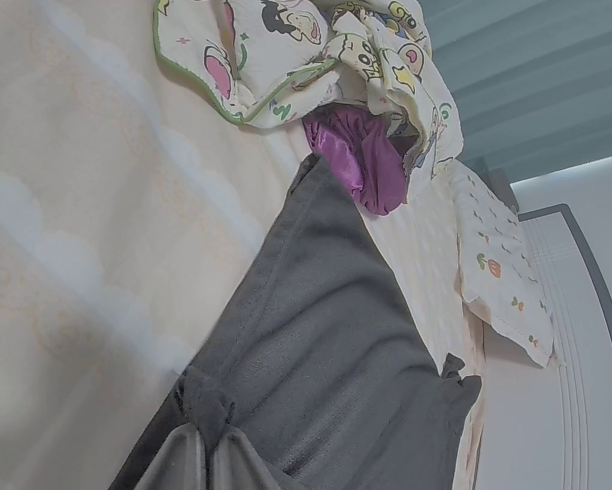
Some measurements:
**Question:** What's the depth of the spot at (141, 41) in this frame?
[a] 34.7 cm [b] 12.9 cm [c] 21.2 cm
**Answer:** b

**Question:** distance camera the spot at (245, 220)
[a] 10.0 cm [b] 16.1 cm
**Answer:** b

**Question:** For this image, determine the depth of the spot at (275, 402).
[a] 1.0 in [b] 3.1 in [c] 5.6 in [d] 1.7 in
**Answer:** c

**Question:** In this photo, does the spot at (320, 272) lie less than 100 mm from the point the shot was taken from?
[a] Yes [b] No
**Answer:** b

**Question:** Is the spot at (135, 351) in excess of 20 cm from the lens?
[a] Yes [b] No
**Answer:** b

